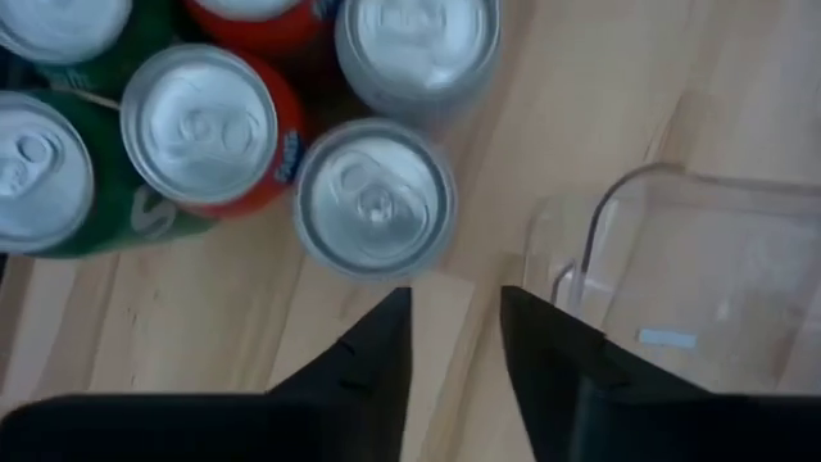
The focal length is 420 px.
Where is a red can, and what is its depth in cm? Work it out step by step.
Pixel: (212, 116)
Opposite edges: (183, 205), (240, 53)
Size in pixels = √((240 - 183)² + (205 - 53)²) = 162 px
Physical size ≈ 5.8 cm
Distance from the camera = focal length · physical size / size in pixels = 420 · 5.8 / 162 = 15.0 cm
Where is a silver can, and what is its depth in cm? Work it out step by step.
Pixel: (375, 209)
Opposite edges: (296, 194), (455, 203)
Size in pixels = √((455 - 296)² + (203 - 194)²) = 159 px
Physical size ≈ 5.9 cm
Distance from the camera = focal length · physical size / size in pixels = 420 · 5.9 / 159 = 15.6 cm
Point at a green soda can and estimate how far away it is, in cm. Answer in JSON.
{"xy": [81, 207], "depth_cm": 14.7}
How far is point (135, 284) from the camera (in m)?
0.269
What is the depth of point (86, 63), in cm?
14.5
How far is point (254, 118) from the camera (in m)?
0.147
